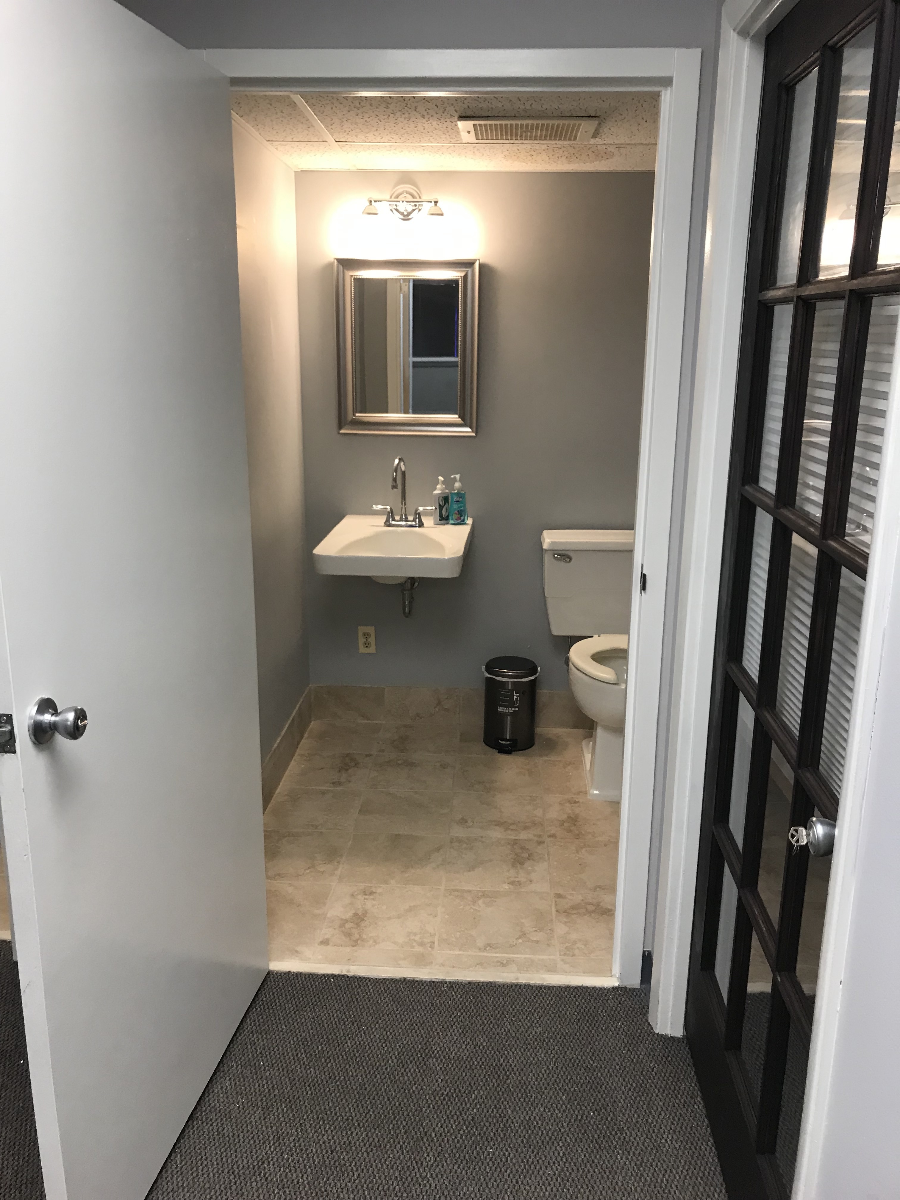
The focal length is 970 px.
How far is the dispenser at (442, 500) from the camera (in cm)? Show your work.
Opposite edges: (440, 476), (442, 524)
Actual size ≈ 18.2 cm
Size in pixels = √((442 − 440)² + (524 − 476)²) = 48 px
Depth = focal length × actual size ÷ size in pixels = 970 × 18.2 ÷ 48 = 367.8 cm
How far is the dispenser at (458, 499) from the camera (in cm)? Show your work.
Opposite edges: (458, 474), (458, 525)
Actual size ≈ 19.0 cm
Size in pixels = 525 − 474 = 51 px
Depth = focal length × actual size ÷ size in pixels = 970 × 19.0 ÷ 51 = 361.4 cm
